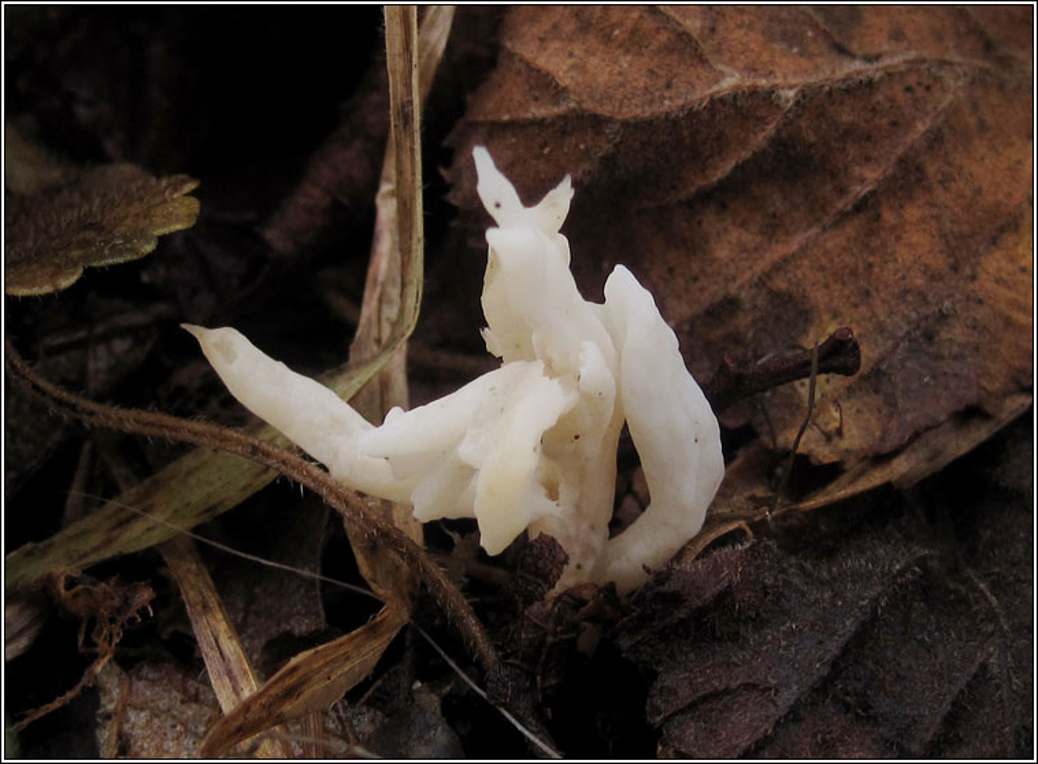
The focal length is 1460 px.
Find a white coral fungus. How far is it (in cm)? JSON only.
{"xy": [523, 410], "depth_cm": 8.8}
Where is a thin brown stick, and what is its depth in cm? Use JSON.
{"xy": [799, 431], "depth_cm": 10.4}
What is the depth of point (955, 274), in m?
0.109
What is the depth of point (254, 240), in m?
0.132
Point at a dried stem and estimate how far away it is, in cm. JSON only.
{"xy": [782, 370], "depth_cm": 10.1}
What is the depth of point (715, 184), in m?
0.113
